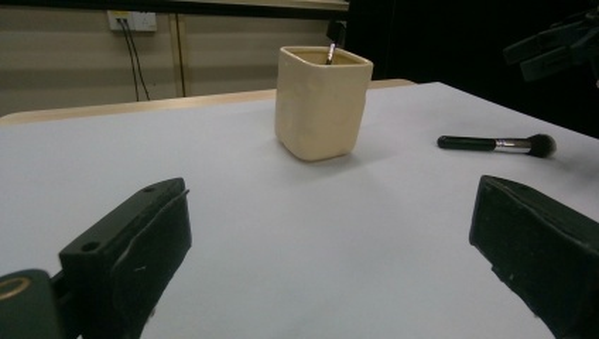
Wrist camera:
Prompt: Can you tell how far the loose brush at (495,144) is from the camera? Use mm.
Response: 413 mm

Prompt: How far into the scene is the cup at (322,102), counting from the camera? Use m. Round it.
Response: 0.30 m

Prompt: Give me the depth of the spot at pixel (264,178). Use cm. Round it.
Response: 31 cm

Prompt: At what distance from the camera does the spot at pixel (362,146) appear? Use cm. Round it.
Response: 39 cm

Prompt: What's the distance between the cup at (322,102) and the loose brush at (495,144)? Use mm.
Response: 269 mm

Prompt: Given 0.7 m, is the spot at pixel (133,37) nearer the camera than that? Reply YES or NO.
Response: NO

